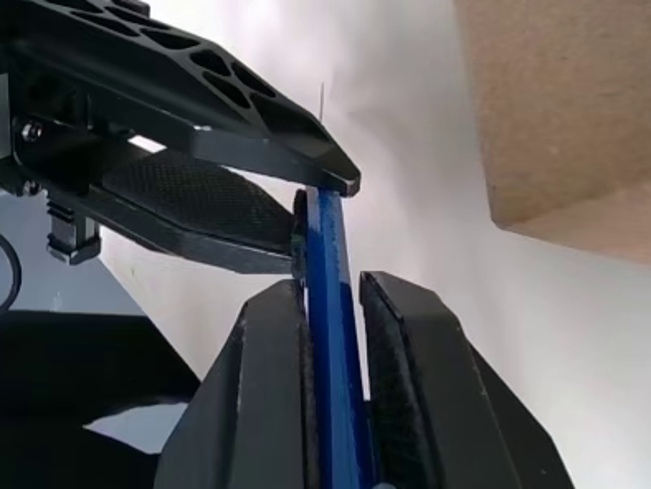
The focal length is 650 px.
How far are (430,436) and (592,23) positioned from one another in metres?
0.054

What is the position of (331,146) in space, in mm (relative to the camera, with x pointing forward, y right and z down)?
(125, 1, -19)

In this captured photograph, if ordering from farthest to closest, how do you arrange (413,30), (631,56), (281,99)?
1. (413,30)
2. (281,99)
3. (631,56)

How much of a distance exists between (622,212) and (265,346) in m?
0.049

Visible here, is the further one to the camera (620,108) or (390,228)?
(390,228)

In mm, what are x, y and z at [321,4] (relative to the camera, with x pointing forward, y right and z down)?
(216, -2, -80)

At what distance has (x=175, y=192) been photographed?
0.139 m

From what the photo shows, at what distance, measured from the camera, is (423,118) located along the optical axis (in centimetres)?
18.1

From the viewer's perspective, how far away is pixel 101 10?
0.133 metres

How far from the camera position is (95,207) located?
0.141 meters

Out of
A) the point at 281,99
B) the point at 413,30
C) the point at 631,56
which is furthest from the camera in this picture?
the point at 413,30

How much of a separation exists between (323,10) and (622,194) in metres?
0.159

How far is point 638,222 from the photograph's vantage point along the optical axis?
9.0 cm

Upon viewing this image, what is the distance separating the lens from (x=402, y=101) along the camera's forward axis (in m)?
0.188

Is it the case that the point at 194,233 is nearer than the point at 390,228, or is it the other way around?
the point at 194,233

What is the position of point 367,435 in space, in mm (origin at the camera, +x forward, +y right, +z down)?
(75, 5, 22)

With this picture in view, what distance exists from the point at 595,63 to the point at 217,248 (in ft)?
0.262

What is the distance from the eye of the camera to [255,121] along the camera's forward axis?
0.383ft

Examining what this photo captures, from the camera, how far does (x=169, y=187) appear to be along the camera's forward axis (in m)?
0.140

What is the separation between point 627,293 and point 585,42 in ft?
0.236

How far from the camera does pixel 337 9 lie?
210 millimetres

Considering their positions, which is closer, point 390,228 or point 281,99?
point 281,99

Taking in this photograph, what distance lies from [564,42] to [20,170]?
117mm
